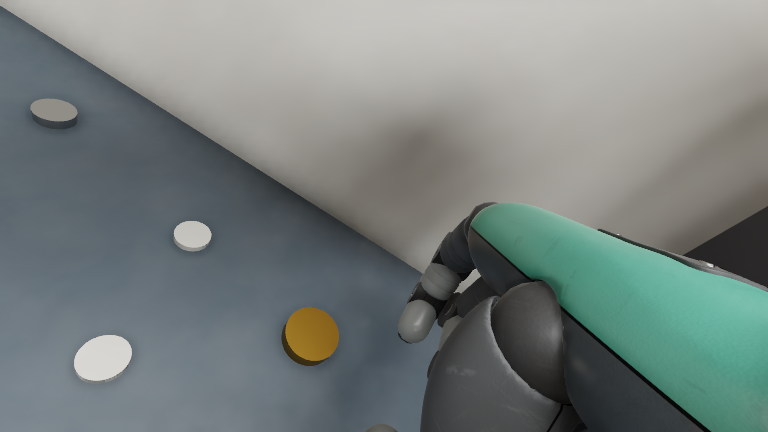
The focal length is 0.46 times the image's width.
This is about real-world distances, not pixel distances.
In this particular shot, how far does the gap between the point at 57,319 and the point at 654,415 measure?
28.2 centimetres

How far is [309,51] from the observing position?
0.29 meters

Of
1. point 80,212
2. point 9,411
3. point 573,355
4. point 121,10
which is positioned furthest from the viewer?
point 121,10

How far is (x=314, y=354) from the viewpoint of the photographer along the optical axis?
26.4cm

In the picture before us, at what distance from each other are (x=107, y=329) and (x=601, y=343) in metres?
0.26

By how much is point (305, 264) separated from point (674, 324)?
0.29 m

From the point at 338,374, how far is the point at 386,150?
0.19m

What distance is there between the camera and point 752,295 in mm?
67

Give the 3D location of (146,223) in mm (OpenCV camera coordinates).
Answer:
(-181, 6, 277)

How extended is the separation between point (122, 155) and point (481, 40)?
11.83 inches

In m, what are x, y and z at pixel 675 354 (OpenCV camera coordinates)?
(0.049, 0.023, 0.061)

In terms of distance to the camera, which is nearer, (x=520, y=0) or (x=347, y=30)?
(x=520, y=0)

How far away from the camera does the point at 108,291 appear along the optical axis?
0.771 ft

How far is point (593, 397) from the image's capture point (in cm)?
7.1

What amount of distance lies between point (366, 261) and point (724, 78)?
29.7cm

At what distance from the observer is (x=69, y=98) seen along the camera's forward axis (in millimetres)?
317

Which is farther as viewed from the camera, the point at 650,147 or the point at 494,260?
the point at 650,147

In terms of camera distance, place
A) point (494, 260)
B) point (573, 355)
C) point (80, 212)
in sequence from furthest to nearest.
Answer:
point (80, 212)
point (494, 260)
point (573, 355)

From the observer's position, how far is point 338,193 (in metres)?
0.36

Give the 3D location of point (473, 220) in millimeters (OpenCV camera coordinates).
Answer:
(37, 2, 152)

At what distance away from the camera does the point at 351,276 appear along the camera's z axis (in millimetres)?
340

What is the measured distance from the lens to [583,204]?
0.30 m

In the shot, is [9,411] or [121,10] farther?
[121,10]
